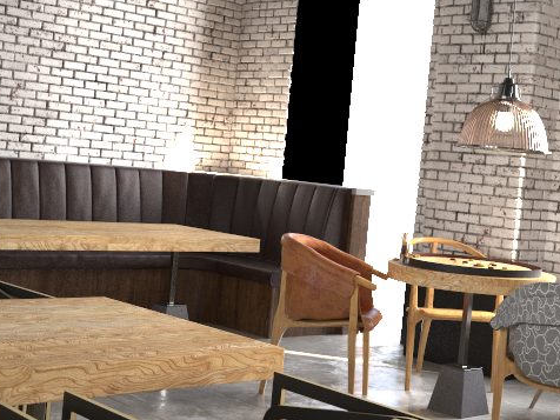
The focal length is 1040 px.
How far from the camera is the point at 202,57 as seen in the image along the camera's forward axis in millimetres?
9415

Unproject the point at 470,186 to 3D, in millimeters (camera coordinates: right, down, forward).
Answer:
(1305, -161, 7082)

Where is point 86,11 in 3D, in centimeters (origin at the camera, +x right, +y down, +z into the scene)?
(-157, -162, 863)

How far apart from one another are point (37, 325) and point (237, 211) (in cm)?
553

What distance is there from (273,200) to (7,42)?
7.83 ft

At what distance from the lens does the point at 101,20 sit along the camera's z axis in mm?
8725

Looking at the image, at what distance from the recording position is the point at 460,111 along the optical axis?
7.17 m

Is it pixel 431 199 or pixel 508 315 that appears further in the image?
pixel 431 199

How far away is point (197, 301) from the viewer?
27.1 ft

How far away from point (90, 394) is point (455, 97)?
4.99 meters

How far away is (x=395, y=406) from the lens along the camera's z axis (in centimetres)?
581

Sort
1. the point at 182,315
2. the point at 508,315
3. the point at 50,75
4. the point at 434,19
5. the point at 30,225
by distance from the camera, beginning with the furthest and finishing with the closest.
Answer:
the point at 50,75, the point at 434,19, the point at 182,315, the point at 30,225, the point at 508,315

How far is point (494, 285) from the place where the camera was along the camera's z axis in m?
5.30

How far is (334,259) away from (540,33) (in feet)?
7.08

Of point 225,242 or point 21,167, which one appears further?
point 21,167

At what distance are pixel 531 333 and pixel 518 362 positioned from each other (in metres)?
0.22

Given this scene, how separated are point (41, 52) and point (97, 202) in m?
1.29

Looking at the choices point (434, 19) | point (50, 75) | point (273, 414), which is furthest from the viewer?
point (50, 75)

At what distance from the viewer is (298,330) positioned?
7889 millimetres

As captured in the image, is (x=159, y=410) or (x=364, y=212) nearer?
(x=159, y=410)

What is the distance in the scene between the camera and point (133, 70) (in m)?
8.98

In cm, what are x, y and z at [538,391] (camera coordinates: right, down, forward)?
(150, 106, 600)

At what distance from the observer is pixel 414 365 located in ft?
23.3
